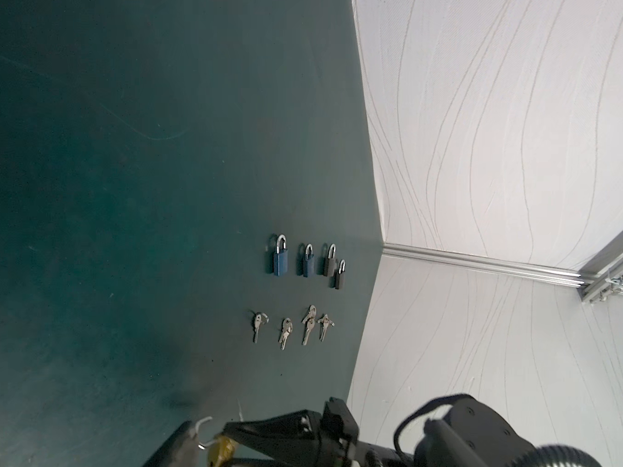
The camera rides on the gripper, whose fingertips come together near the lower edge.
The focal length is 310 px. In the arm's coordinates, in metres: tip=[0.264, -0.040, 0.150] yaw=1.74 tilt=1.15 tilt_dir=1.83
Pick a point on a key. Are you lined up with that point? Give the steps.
Key: pixel (308, 319)
Going straight down, the gripper lands at: (30, 329)
Offset right in the picture ~ 0.318 m
Offset up in the picture ~ -0.172 m (measured in the arm's xy plane; from this camera angle, the point appears above the landing spot)
Picture right, in the arm's axes = (cos(yaw), sin(yaw)) = (cos(1.74), sin(1.74)) = (-0.168, 0.986)
Picture up, in the arm's axes = (-sin(yaw), cos(yaw)) = (-0.986, -0.168)
Move = offset right * picture right + offset up * picture up = 0.318 * (-0.168, 0.986) + (-0.172) * (-0.986, -0.168) = (0.116, 0.342) m
Target = tip + move = (0.264, -0.040) + (0.116, 0.342) = (0.380, 0.302) m
Length of the move = sqrt(0.116**2 + 0.342**2) = 0.361 m
Lined up (within 0.02 m)? 0.361 >= 0.02, so no
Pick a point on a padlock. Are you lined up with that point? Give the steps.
Padlock: pixel (280, 255)
Going straight down, the gripper lands at: (30, 329)
Offset right in the picture ~ 0.224 m
Offset up in the picture ~ -0.039 m (measured in the arm's xy plane; from this camera angle, the point appears above the landing spot)
Picture right, in the arm's axes = (cos(yaw), sin(yaw)) = (cos(1.74), sin(1.74)) = (-0.168, 0.986)
Picture up, in the arm's axes = (-sin(yaw), cos(yaw)) = (-0.986, -0.168)
Move = offset right * picture right + offset up * picture up = 0.224 * (-0.168, 0.986) + (-0.039) * (-0.986, -0.168) = (0.001, 0.227) m
Target = tip + move = (0.264, -0.040) + (0.001, 0.227) = (0.265, 0.187) m
Length of the move = sqrt(0.001**2 + 0.227**2) = 0.227 m
Lined up (within 0.02 m)? 0.227 >= 0.02, so no
